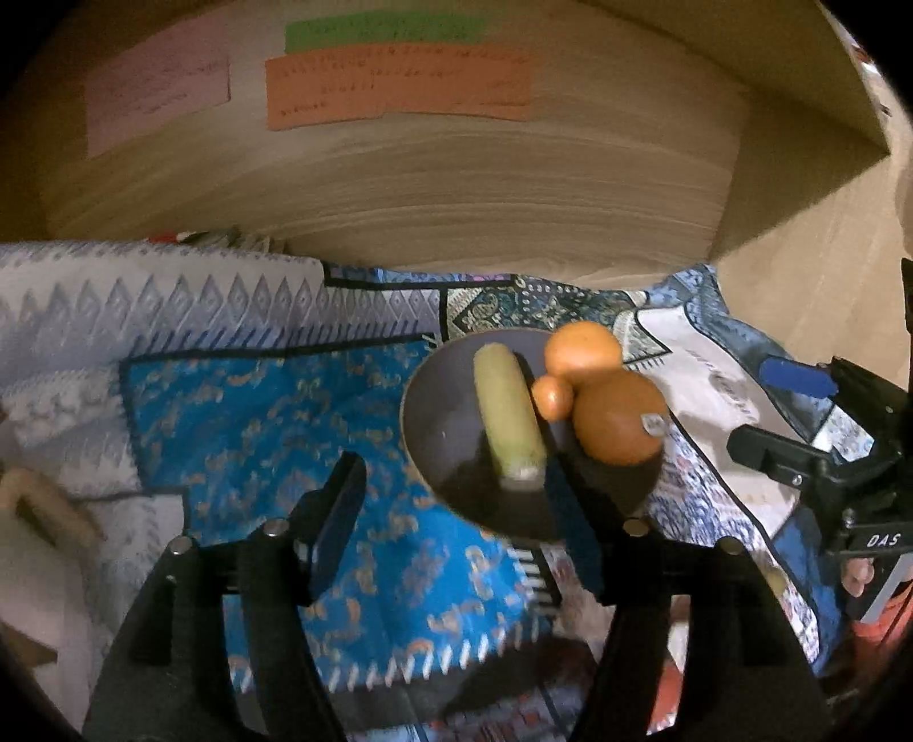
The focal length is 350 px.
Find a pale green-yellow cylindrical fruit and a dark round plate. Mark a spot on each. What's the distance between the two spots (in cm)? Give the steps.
Pale green-yellow cylindrical fruit: pixel (507, 416), depth: about 21.5 cm
Dark round plate: pixel (451, 472), depth: about 21.5 cm
Offset in the image plane: about 5.0 cm
Depth offset = 21.5 - 21.5 = 0.0 cm
Total distance = sqrt(offset in the image plane^2 + depth offset^2) = sqrt(5.0^2 + 0.0^2) = 5.0 cm
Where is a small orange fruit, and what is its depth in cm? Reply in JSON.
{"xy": [552, 396], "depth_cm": 24.0}
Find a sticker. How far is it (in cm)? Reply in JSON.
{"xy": [653, 424], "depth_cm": 19.1}
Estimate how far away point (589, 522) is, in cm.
7.7
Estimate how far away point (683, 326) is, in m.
0.386
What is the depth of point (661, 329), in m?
0.377
